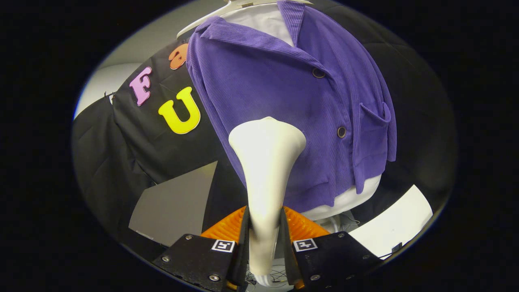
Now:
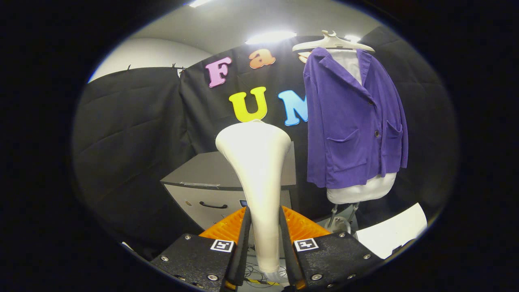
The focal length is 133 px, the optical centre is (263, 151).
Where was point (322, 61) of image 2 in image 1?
[206, 33]
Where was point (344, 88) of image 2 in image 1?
[254, 59]
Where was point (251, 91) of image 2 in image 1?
[177, 97]
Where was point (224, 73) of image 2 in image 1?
[147, 85]
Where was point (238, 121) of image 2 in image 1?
[175, 134]
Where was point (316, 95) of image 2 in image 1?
[205, 94]
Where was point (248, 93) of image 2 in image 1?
[175, 100]
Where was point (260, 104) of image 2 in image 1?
[190, 108]
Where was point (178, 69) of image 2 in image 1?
[110, 95]
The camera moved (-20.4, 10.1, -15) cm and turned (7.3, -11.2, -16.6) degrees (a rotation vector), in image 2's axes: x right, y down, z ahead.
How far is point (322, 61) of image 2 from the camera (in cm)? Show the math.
Same point in image 1: (206, 33)
Lens distortion: too large to triangulate
Estimated depth ≈ 31.0 cm
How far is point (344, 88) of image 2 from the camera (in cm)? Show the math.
Same point in image 1: (254, 59)
Lens distortion: too large to triangulate
Estimated depth ≈ 32.9 cm
